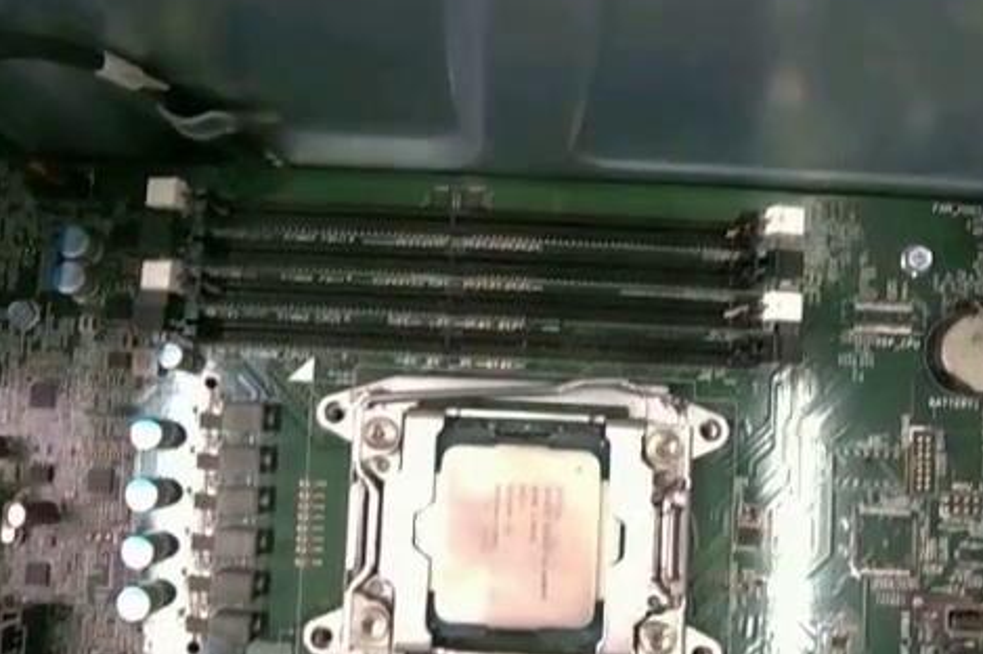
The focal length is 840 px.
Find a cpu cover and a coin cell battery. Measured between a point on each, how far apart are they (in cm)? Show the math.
Cpu cover: pixel (514, 405), depth ~ 20.7 cm
Coin cell battery: pixel (971, 344), depth ~ 20.5 cm
Offset across the image ~ 11.5 cm
Depth offset = 20.7 - 20.5 = 0.2 cm
Distance = sqrt(offset across the image**2 + depth offset**2) = sqrt(11.5**2 + 0.2**2) = 11.5 cm
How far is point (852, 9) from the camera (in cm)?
13.5
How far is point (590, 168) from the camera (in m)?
0.21
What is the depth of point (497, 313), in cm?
20.9
